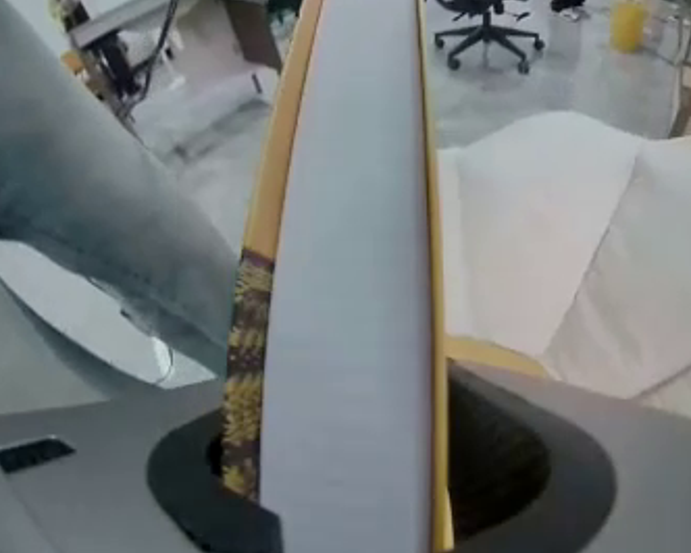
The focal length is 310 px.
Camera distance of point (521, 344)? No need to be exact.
0.4 m

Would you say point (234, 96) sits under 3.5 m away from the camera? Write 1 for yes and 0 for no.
1

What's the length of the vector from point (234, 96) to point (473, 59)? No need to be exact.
1.6 m

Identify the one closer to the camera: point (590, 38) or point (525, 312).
point (525, 312)

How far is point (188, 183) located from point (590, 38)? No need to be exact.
2.7 m

